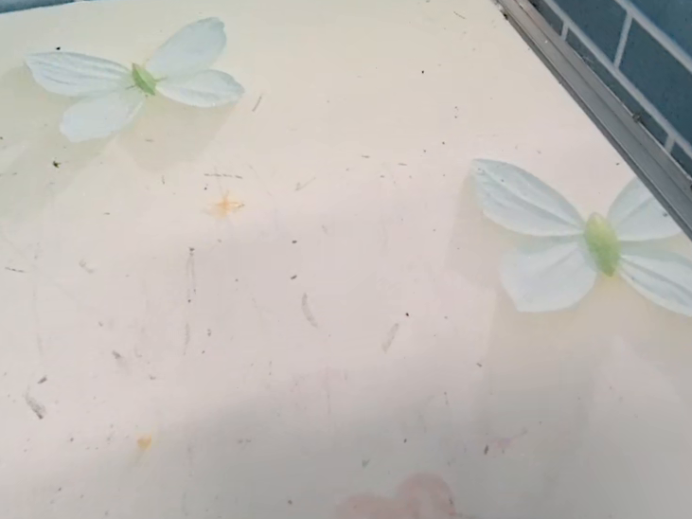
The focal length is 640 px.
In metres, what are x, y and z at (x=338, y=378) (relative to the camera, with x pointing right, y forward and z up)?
(-0.001, 0.228, -0.039)

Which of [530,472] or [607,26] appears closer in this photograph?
[530,472]

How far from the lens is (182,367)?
23.3cm

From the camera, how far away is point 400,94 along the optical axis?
330 millimetres

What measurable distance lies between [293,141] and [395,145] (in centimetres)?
4.9

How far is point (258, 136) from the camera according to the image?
0.31 m

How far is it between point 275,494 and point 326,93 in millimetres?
198

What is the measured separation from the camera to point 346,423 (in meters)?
0.22

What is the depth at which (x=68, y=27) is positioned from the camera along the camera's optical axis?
0.38 meters

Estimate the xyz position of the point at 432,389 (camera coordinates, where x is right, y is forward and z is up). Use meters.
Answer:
(0.031, 0.224, -0.042)

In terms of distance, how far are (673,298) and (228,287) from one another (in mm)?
175

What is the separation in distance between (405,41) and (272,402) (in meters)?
0.22

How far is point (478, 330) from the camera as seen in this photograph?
0.785 feet

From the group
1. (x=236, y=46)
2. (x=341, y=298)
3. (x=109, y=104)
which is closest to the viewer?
(x=341, y=298)

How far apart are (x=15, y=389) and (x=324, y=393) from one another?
0.347ft

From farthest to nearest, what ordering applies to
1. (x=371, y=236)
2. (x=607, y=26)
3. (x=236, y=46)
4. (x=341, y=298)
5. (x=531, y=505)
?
(x=607, y=26) > (x=236, y=46) > (x=371, y=236) > (x=341, y=298) > (x=531, y=505)

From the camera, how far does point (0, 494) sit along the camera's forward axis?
207 millimetres

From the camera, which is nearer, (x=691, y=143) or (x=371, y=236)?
(x=371, y=236)

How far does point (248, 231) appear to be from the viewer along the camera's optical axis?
27.3 cm

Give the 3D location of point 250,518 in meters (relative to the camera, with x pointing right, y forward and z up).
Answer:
(-0.028, 0.200, -0.073)

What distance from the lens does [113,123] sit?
32.0 centimetres

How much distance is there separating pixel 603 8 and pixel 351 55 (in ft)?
0.57

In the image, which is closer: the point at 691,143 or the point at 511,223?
the point at 511,223
